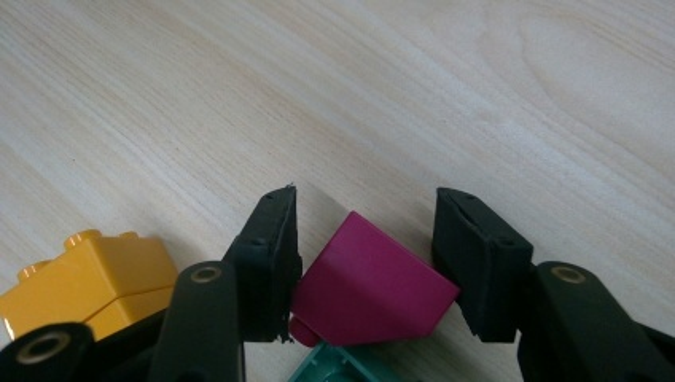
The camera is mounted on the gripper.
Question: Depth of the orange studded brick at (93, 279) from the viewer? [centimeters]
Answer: Somewhere near 9.1 centimeters.

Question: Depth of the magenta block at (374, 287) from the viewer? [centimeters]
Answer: Somewhere near 7.7 centimeters.

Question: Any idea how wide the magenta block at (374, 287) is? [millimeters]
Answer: Somewhere near 27 millimeters.

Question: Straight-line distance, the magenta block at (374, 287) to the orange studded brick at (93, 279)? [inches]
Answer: roughly 2.9 inches

